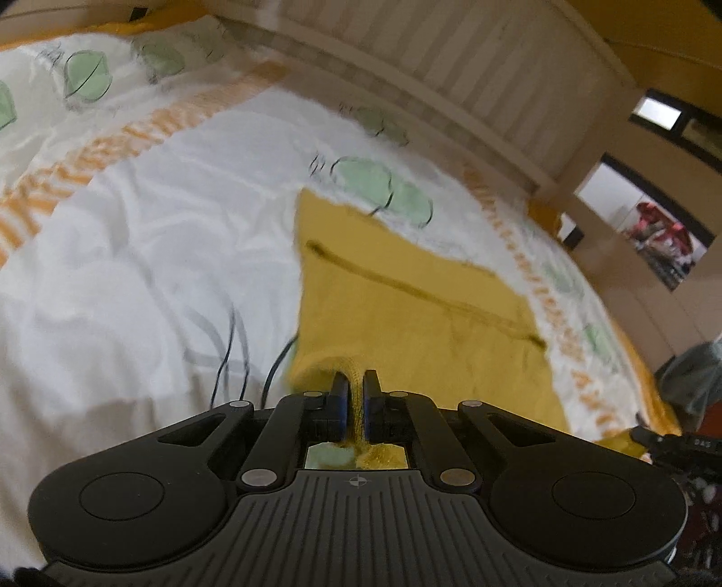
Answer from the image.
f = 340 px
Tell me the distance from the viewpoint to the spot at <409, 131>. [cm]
109.9
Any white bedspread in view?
Yes.
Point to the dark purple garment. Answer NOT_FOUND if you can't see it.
NOT_FOUND
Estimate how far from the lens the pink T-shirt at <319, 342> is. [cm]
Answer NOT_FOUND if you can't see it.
NOT_FOUND
